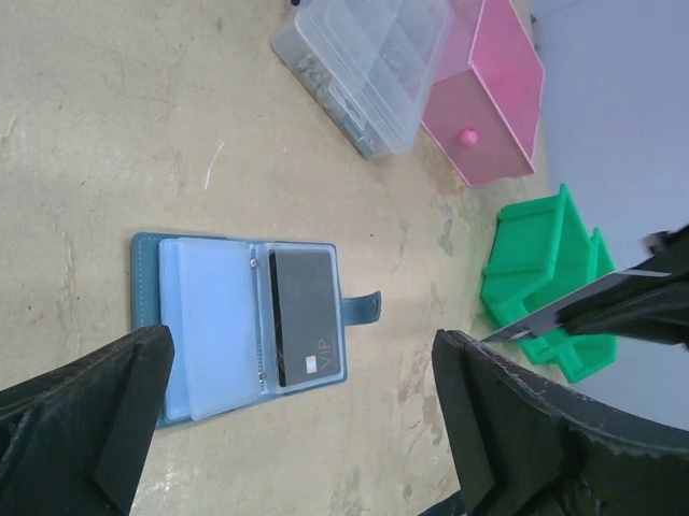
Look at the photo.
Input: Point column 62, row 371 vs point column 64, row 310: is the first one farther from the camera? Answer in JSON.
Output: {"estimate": false}
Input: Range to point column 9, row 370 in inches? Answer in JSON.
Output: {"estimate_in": 7.7}
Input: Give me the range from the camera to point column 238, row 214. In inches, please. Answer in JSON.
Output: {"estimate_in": 11.8}
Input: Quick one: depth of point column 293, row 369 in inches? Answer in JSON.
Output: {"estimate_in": 11.8}
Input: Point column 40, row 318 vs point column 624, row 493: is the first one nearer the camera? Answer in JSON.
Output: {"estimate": false}
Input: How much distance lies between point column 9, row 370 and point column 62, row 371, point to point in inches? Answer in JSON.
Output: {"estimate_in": 5.2}
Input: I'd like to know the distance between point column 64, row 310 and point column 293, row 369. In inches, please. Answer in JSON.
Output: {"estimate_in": 5.5}
